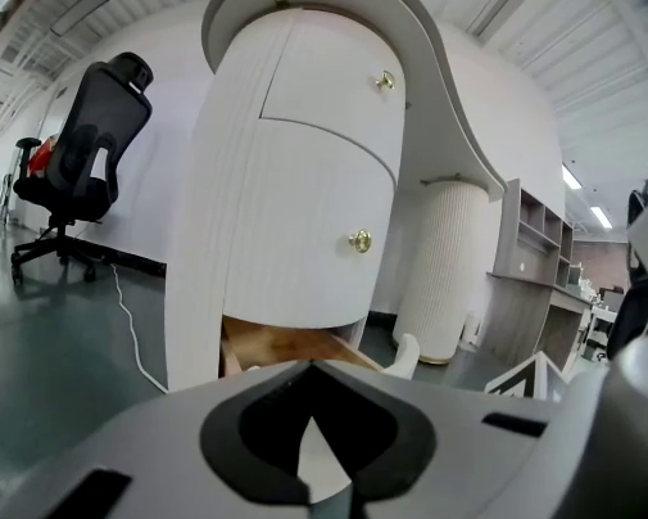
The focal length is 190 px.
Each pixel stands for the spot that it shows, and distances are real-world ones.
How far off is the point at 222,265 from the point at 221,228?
3.9 centimetres

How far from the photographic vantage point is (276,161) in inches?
7.15

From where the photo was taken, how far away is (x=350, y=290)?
0.239 metres

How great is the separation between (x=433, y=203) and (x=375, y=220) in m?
0.627

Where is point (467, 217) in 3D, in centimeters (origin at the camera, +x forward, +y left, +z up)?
(63.7, -53.8, 15.9)

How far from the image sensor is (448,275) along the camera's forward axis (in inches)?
26.20

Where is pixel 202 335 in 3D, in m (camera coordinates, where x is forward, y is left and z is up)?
(0.197, 0.147, -0.092)

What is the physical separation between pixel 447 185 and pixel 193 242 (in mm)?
833

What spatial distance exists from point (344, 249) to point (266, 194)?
103mm

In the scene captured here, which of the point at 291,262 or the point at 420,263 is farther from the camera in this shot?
the point at 420,263

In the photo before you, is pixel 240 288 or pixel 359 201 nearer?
pixel 240 288

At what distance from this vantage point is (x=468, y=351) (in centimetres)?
81.8

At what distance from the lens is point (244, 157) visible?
7.03 inches

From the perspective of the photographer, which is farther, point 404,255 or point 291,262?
point 404,255

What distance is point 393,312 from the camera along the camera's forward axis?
3.198 ft

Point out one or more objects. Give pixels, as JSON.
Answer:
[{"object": "open drawer", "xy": [280, 352]}]

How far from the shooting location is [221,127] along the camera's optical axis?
180 millimetres

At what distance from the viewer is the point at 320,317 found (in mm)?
218
